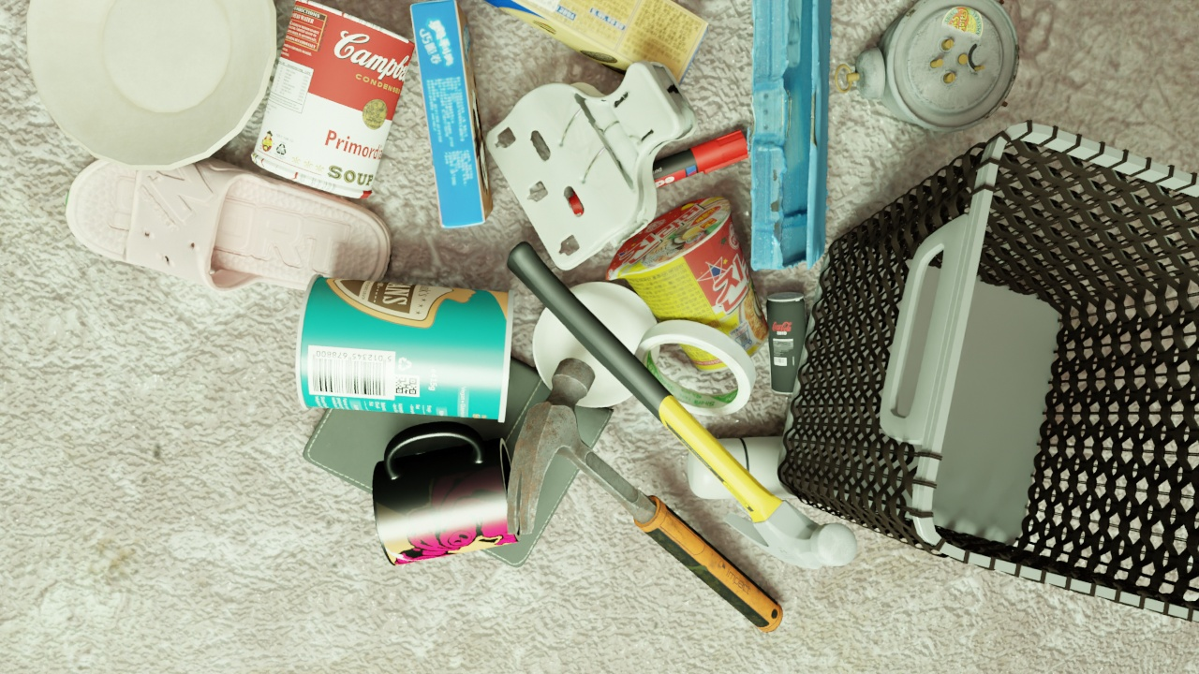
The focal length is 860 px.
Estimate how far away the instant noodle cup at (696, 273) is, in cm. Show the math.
Opposite edges: (653, 220), (725, 368)
Real span ≈ 12.9 cm
Apparent span = √((725 - 653)² + (368 - 220)²) = 165 px
Depth = focal length × real span / apparent span = 860 × 12.9 / 165 = 67.2 cm
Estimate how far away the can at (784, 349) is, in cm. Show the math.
Opposite edges: (784, 291), (790, 394)
Real span ≈ 8.6 cm
Apparent span = √((790 - 784)² + (394 - 291)²) = 103 px
Depth = focal length × real span / apparent span = 860 × 8.6 / 103 = 71.8 cm
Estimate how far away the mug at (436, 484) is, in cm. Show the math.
Opposite edges: (372, 493), (506, 493)
Real span ≈ 10.3 cm
Apparent span = 506 - 372 = 134 px
Depth = focal length × real span / apparent span = 860 × 10.3 / 134 = 66.1 cm
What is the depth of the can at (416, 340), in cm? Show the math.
Opposite edges: (297, 341), (510, 356)
Real span ≈ 15.8 cm
Apparent span = √((510 - 297)² + (356 - 341)²) = 214 px
Depth = focal length × real span / apparent span = 860 × 15.8 / 214 = 63.5 cm
